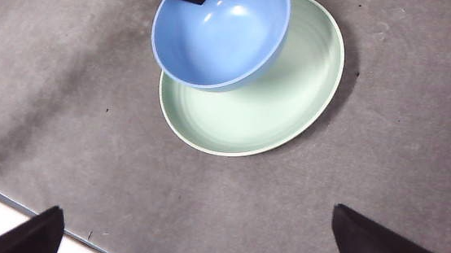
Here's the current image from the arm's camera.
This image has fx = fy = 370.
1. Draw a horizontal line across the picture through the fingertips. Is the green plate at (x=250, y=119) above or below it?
above
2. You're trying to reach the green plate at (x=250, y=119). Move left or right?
right
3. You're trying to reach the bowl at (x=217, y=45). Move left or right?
right
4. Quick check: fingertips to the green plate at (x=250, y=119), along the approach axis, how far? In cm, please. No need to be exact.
approximately 25 centimeters
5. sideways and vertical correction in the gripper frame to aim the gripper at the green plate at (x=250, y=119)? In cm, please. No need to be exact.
right by 5 centimeters and down by 6 centimeters
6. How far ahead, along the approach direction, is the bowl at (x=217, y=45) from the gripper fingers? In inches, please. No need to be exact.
approximately 12 inches
